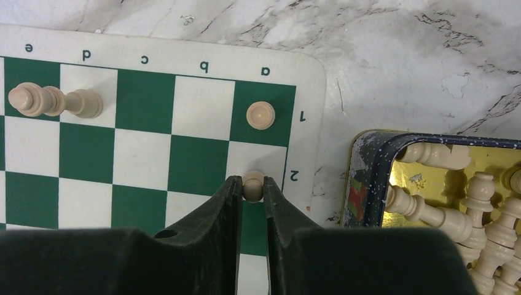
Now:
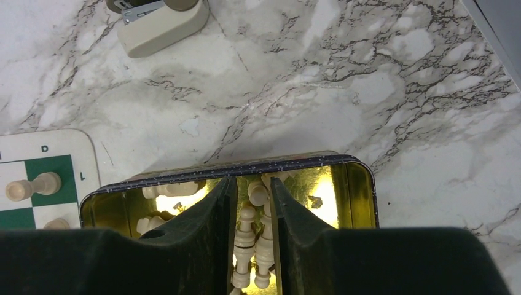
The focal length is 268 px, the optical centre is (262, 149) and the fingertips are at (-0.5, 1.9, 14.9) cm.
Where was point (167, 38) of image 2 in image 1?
out of view
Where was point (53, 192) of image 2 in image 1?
[263, 127]
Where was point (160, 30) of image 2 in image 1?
out of view
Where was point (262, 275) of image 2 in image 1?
[509, 283]
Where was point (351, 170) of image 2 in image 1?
out of view
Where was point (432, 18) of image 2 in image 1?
out of view
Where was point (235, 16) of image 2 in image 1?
out of view
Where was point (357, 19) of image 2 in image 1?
out of view
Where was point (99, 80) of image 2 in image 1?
[358, 1]
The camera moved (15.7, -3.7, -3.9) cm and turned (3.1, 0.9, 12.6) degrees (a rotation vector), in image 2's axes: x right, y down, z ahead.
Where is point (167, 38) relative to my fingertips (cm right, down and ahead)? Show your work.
Match in image 1: out of view, so can't triangulate
Depth ≈ 18.3 cm
Right of the camera = (x - centre x) · depth / focal length = (167 - 262) · 18.3 / 268 = -6.5 cm
Down from the camera = (y - centre y) · depth / focal length = (38 - 149) · 18.3 / 268 = -7.6 cm
From the fingertips = (right, down, depth) - fingertips = (-6.5, -7.6, 18.3) - (-0.5, 1.9, 14.9) = (-6.0, -9.5, 3.4) cm
Would the fingertips close on that exact spot? no
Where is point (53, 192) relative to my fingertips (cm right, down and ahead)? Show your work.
Match in image 1: (263, 127)
Lens distortion: small
Without the rotation = (263, 127) rotated by (-3.1, -0.9, -12.6) degrees = (256, 142)
Shift in x = 256 - 53 = 203 px
Pixels from centre = 256 - 262 = -6 px
Depth = (focal length · move right - pixels from centre · move ahead) / shift = (268 · 15.7 - (-6) · (-3.9)) / 203 = (4207.6 - 23.4) / 203 = 4184.2 / 203 = 20.6 cm
Right of the camera ≈ -16.3 cm
Down from the camera ≈ 3.4 cm
From the fingertips = (right, down, depth) - fingertips = (-16.3, 3.4, 20.6) - (-0.5, 1.9, 14.9) = (-15.8, 1.5, 5.7) cm
Would the fingertips close on that exact spot? no
